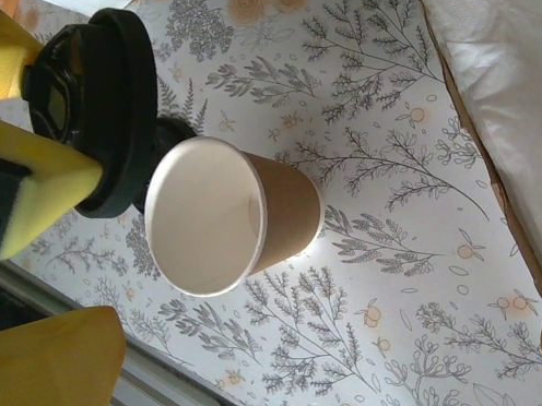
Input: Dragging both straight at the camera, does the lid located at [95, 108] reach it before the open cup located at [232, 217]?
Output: yes
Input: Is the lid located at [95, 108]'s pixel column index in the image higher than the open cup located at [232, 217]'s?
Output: no
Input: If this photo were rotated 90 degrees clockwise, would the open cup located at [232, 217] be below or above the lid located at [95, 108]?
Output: below
